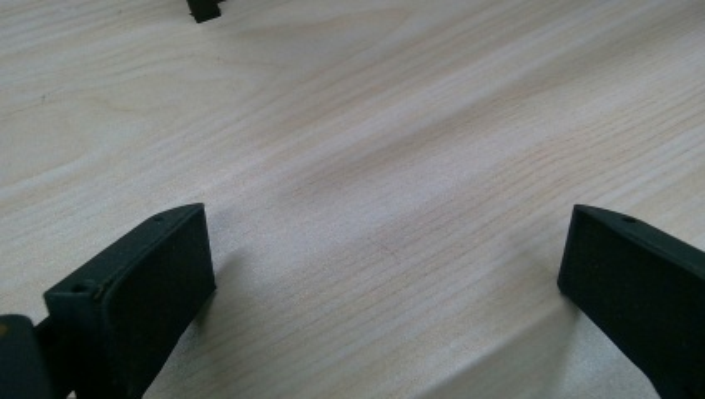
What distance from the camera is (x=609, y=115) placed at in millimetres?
121

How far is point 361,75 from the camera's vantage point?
0.426 feet

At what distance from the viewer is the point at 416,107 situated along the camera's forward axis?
4.87 inches

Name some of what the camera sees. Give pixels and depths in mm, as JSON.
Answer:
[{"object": "table", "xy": [399, 142], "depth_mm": 118}]

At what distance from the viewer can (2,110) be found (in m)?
0.125

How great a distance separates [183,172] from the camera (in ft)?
0.373

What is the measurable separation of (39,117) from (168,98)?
0.144 feet

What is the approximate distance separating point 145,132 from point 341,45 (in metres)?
0.076

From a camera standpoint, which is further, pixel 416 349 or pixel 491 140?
pixel 491 140

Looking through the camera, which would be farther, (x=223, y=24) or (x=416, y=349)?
(x=223, y=24)

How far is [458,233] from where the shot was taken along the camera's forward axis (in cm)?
10.4

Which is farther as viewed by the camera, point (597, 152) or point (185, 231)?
point (597, 152)

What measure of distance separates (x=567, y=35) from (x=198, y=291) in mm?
155

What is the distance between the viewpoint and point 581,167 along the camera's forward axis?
0.113 metres

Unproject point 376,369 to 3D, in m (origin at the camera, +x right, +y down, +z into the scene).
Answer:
(0.006, 0.042, 0.090)

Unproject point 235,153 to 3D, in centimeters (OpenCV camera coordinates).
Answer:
(-3.8, -1.5, 11.6)

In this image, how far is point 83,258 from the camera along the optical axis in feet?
0.335
